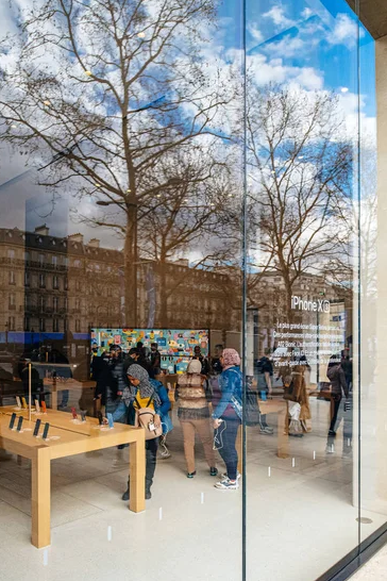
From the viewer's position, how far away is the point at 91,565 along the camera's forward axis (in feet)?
6.32

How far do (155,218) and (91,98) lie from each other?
3.25 metres

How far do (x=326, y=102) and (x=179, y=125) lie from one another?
2.68 m

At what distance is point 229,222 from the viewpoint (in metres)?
5.00

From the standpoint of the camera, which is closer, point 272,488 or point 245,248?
point 272,488

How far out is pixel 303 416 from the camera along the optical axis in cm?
357

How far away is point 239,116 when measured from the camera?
4101 millimetres

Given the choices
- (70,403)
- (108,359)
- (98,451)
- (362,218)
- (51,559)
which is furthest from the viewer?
(108,359)

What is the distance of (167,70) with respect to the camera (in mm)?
5174

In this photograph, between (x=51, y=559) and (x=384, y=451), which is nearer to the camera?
(x=51, y=559)

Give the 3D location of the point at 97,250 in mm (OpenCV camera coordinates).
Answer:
(-2112, -875, 10476)

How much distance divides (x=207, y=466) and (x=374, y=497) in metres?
2.17

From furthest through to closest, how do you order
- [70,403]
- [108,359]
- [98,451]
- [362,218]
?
[108,359]
[362,218]
[70,403]
[98,451]

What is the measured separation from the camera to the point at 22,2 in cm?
284

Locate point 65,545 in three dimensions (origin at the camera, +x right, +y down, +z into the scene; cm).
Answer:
(-53, 105, 196)

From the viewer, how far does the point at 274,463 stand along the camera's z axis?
9.80 ft

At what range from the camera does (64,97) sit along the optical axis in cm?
559

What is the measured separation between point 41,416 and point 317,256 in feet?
7.55

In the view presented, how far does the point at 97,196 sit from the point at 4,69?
5.81 metres

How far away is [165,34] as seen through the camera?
4448 millimetres

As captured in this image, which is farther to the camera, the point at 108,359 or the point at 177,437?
the point at 108,359

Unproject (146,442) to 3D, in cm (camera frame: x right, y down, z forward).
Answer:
(-30, 96, 301)

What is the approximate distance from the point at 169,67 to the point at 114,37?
0.80 meters
